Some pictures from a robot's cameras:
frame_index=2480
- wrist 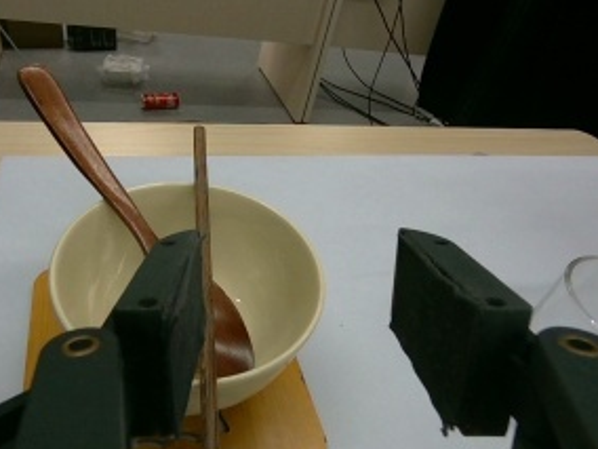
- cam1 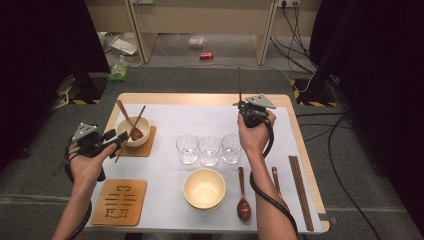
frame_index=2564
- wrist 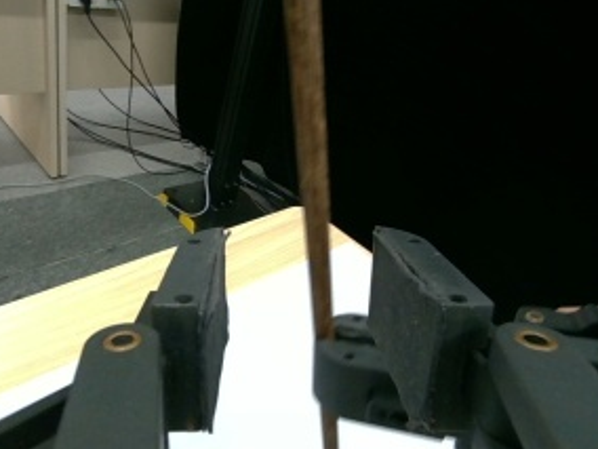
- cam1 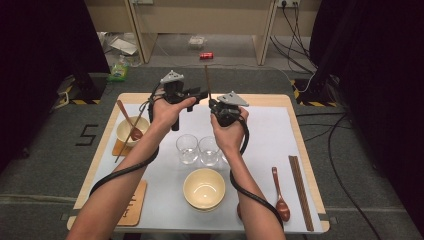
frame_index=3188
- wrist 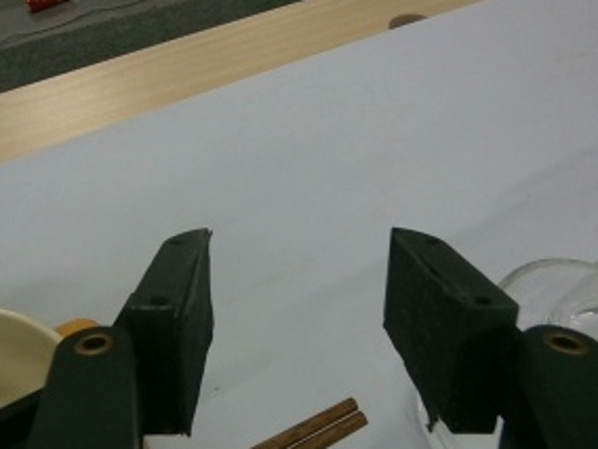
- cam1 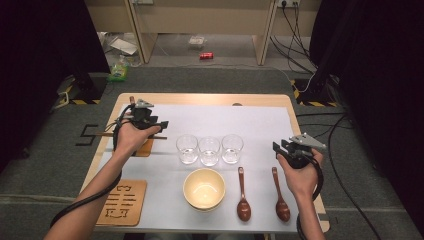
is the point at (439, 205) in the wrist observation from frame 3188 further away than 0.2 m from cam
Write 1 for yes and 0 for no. 1
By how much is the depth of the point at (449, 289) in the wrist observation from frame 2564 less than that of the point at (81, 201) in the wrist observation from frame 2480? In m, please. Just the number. 0.232
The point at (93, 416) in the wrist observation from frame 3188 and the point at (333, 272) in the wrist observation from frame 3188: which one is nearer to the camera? point at (93, 416) in the wrist observation from frame 3188
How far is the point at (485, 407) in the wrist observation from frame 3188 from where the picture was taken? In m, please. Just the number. 0.076
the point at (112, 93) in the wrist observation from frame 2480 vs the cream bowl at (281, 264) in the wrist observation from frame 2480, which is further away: point at (112, 93) in the wrist observation from frame 2480
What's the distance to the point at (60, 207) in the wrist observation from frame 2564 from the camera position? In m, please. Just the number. 1.470
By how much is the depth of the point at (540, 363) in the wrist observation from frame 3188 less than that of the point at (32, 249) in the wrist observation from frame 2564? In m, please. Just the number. 1.218
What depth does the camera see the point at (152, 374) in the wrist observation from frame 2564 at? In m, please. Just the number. 0.060
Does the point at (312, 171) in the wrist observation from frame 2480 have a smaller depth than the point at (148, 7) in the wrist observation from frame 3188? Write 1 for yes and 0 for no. 1
